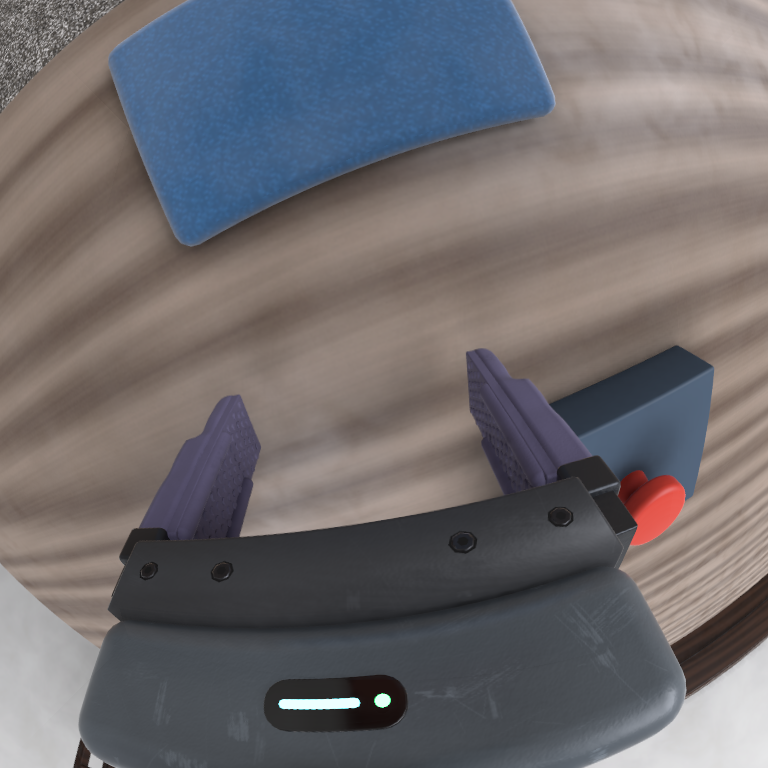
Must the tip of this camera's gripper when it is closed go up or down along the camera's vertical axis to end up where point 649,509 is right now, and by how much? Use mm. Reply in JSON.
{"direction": "down", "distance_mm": 55}

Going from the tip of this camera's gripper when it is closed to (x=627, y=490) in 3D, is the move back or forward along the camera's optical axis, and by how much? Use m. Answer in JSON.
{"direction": "forward", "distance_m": 0.020}

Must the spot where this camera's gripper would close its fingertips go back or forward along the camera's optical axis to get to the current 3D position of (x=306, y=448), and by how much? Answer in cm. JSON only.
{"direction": "forward", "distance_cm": 3.9}

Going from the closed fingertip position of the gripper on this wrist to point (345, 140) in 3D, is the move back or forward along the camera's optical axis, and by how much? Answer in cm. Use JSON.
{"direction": "back", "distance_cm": 3.6}

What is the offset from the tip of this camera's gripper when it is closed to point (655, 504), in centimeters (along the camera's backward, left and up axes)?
(0.5, -14.7, -5.3)

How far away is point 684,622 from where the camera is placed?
44.5cm

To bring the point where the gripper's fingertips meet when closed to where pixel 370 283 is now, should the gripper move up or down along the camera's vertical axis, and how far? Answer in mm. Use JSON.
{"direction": "up", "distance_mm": 51}

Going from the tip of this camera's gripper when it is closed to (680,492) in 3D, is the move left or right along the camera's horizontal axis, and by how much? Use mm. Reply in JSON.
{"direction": "right", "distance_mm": 165}

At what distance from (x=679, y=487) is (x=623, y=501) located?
3.5 centimetres

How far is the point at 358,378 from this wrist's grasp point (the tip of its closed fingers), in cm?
2.6

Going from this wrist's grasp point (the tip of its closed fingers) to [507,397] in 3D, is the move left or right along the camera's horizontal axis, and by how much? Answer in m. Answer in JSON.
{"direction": "right", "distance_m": 0.049}

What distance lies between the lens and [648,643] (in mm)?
33

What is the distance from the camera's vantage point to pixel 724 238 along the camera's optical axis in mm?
154

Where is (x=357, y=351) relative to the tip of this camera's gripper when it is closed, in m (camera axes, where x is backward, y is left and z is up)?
(-0.018, 0.001, 0.022)

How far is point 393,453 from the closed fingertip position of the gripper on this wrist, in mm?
56

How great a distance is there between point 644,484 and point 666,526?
0.04m

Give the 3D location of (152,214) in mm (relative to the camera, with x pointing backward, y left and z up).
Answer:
(-134, 103, 75)

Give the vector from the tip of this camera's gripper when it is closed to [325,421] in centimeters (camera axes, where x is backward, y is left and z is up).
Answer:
(-3.3, 1.8, -1.1)

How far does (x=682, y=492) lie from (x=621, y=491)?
0.120 feet

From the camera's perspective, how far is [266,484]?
0.20m
